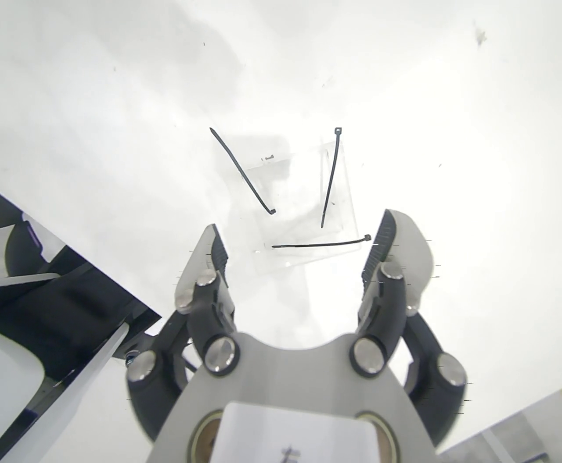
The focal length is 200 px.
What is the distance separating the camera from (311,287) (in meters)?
0.219

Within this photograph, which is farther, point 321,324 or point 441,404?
point 321,324

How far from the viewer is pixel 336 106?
17.2cm

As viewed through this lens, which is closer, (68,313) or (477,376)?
(477,376)

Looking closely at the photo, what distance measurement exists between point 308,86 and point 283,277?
186 millimetres

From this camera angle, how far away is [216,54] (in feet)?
0.517

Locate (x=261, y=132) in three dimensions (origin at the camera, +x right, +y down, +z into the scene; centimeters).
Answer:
(-3.3, -7.6, 17.4)

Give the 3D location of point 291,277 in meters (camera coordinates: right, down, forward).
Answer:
(-0.007, 0.067, 0.214)

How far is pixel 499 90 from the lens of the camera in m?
0.176

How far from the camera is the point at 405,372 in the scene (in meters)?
0.260

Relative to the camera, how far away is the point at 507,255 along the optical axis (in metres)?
0.221

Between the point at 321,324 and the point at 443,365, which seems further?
the point at 321,324

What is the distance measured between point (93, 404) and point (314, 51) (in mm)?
1879

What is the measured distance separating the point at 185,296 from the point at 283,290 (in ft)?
0.496

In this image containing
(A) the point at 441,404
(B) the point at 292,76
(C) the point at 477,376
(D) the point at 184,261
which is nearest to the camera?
(A) the point at 441,404

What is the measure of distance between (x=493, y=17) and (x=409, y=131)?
4.23 inches

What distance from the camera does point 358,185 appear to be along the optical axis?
7.55 inches

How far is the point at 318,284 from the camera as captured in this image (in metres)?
0.218

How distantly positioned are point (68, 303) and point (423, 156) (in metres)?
0.702

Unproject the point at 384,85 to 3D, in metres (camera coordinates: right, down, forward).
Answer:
(0.075, -0.114, 0.170)

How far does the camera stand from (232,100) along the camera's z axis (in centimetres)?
16.7

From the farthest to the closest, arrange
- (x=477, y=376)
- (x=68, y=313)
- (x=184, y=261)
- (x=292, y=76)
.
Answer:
(x=68, y=313)
(x=477, y=376)
(x=184, y=261)
(x=292, y=76)

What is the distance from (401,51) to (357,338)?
21.6 cm
